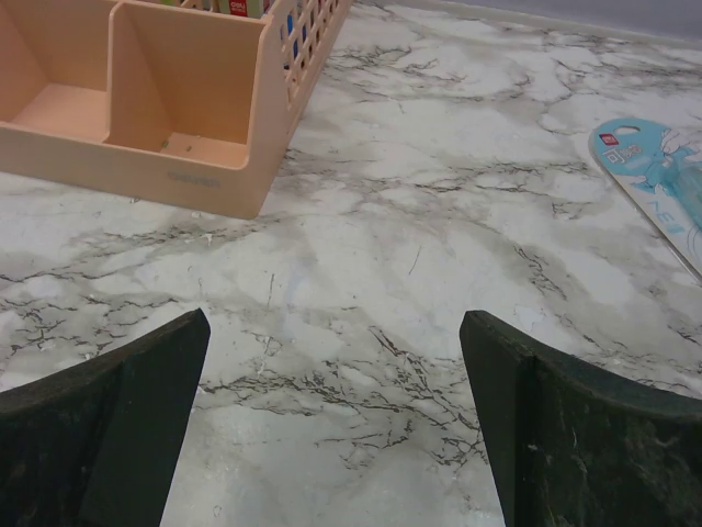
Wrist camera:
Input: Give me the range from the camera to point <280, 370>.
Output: Estimated at 21.2 centimeters.
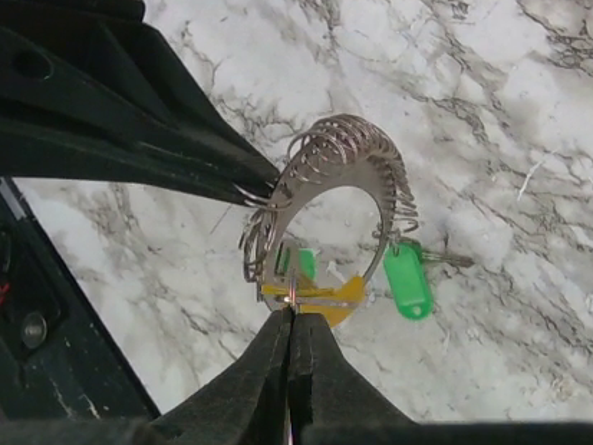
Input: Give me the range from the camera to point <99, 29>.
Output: Estimated at 19.6 centimeters.
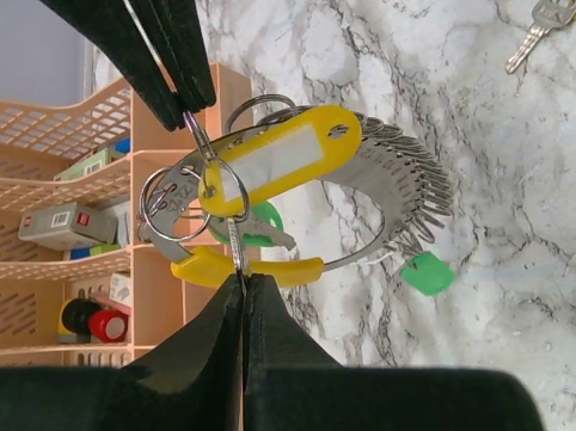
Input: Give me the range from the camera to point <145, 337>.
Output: Estimated at 36.9 centimeters.
